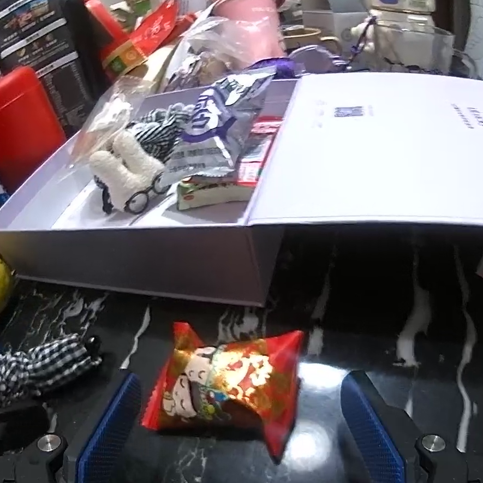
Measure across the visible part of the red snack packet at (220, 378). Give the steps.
Physical span ~ 5.8 cm
Edge pixels: (165, 365), (296, 397)
Span in the image = sqrt((296 - 165)**2 + (397 - 365)**2) = 135 px
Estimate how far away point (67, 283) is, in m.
0.227
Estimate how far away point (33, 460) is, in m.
0.065
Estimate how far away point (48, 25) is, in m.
0.252
